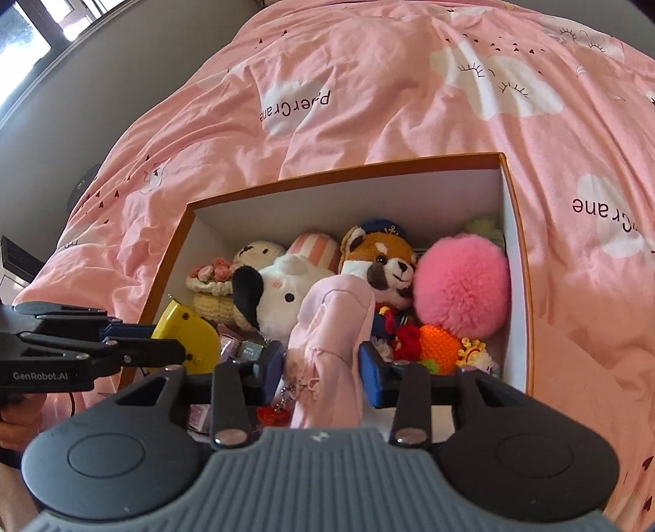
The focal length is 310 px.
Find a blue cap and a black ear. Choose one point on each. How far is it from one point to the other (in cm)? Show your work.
Blue cap: pixel (373, 226), depth ~ 25.9 cm
Black ear: pixel (246, 279), depth ~ 25.0 cm
Gap across the image ~ 11.6 cm
Depth gap = 25.9 - 25.0 = 0.9 cm
Total distance = sqrt(gap across the image**2 + depth gap**2) = sqrt(11.6**2 + 0.9**2) = 11.6 cm
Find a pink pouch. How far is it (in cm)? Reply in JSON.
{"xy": [335, 316], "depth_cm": 14.3}
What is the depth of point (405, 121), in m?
0.368
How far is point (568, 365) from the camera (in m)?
0.185
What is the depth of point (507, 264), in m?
0.188
